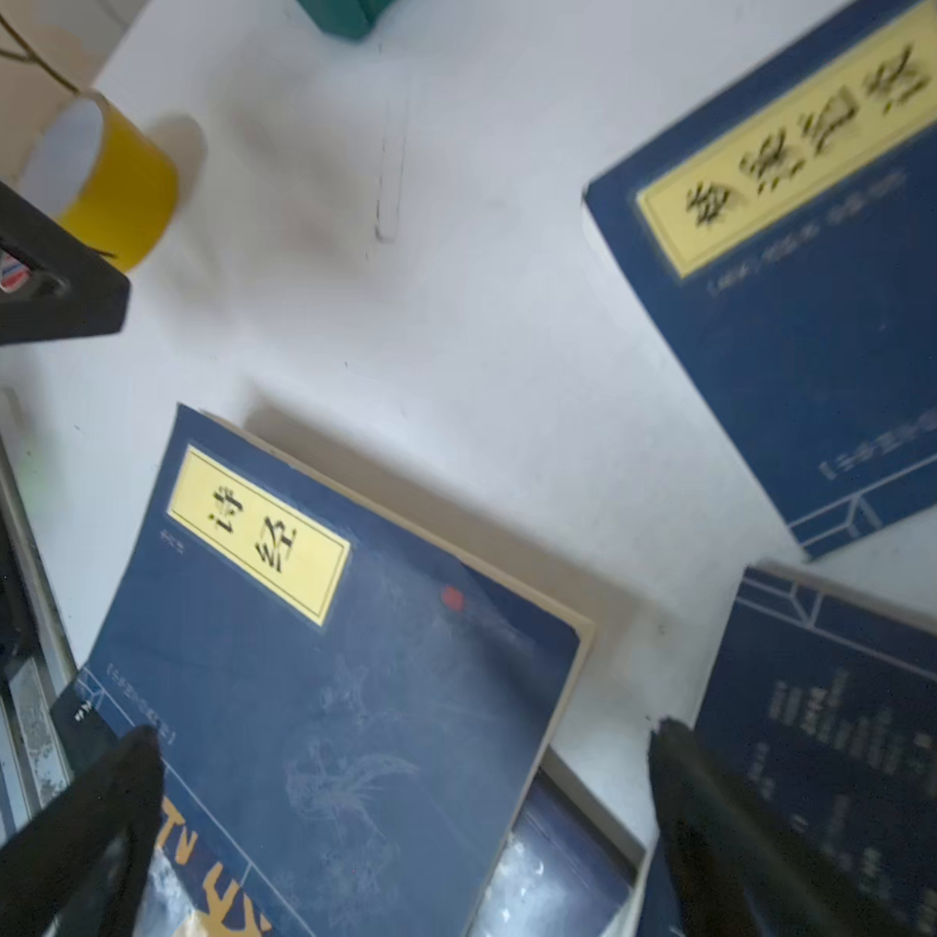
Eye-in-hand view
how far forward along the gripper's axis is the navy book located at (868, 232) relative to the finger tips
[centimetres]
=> Around 10.8 centimetres forward.
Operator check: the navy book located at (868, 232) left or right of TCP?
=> Right for the navy book located at (868, 232).
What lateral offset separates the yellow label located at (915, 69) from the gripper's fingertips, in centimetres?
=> Should be 16.0 centimetres to the right.
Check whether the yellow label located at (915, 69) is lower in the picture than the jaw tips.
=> No.
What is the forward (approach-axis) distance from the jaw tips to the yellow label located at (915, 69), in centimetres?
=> Approx. 13.5 centimetres.
